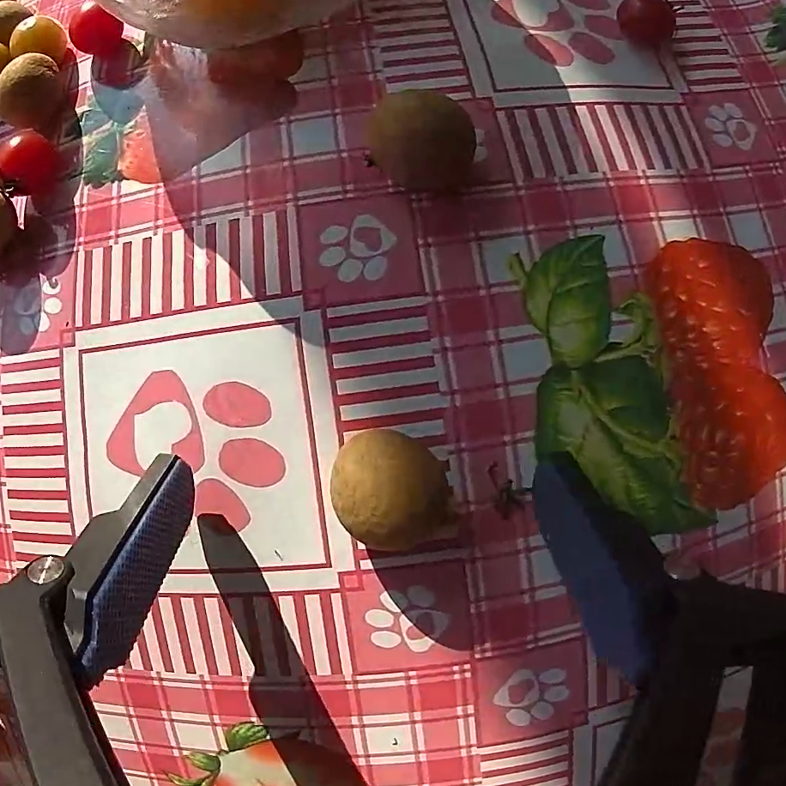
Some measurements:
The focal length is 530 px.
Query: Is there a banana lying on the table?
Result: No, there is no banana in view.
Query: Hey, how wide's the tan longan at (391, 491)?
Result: My estimate is 2.5 cm.
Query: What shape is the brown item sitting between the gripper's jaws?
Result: It is round, almost like a ball.
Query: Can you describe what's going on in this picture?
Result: A gripper with blue-padded jaws is reaching over a table covered with a red and white patterned cloth. A round brownish fruit sits between the jaws, with another one further back. More small round fruits and part of a clear bowl are near the top, and sunlight casts strong shadows across the scene.
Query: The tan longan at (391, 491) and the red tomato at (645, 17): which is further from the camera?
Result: The farther one is the red tomato.
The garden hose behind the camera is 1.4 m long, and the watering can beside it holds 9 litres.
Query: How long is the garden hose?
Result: The garden hose is 1.4 m long.
